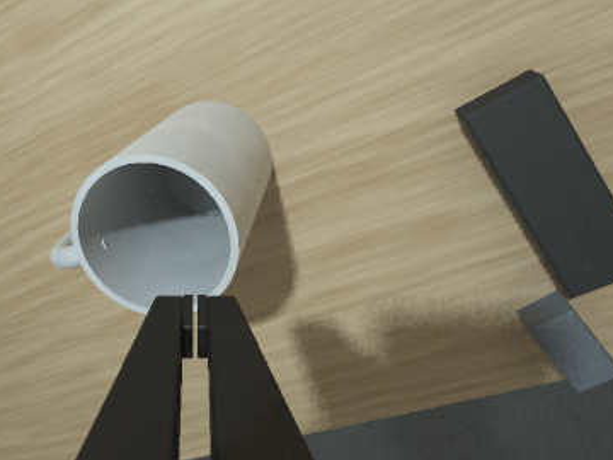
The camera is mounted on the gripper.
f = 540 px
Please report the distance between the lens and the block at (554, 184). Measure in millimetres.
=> Somewhere near 261 millimetres.
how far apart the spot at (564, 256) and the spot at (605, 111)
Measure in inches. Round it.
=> Estimated: 3 inches.
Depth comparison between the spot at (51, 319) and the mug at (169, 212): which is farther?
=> The spot at (51, 319) is further.
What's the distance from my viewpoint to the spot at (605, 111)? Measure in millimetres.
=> The camera is 267 millimetres from the spot at (605, 111).
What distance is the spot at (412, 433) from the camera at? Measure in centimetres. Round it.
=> Estimated at 148 centimetres.
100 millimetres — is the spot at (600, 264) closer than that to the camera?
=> No.
